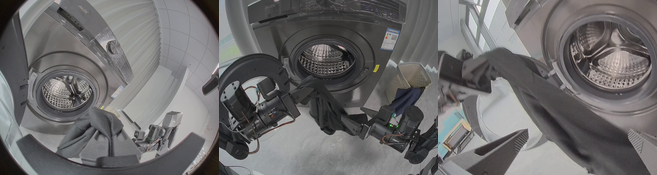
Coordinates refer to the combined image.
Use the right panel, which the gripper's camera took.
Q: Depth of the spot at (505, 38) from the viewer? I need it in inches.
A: Estimated at 78.8 in.
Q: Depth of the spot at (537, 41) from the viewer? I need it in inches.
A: Estimated at 15.2 in.
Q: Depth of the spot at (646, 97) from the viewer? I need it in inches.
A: Estimated at 9.2 in.
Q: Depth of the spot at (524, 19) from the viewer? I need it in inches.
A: Estimated at 13.7 in.
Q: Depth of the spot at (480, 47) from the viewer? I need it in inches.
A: Estimated at 125.6 in.
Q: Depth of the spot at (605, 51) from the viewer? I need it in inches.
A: Estimated at 19.8 in.
